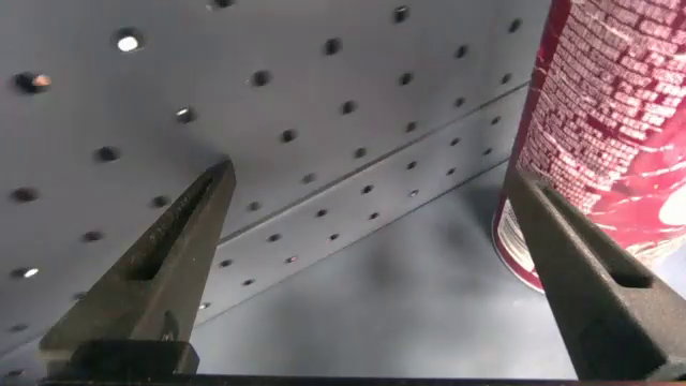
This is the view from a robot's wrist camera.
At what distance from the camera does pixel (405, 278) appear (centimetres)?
Pixel (405, 278) sits about 17.9 centimetres away.
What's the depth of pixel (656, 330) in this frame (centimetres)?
It's about 6.8 centimetres away.
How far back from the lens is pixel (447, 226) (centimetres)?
19.1 centimetres, roughly.
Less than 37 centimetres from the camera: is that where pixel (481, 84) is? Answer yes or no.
yes
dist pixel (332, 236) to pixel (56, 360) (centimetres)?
I get 12.9 centimetres.
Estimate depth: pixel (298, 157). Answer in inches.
The depth is 5.3 inches.
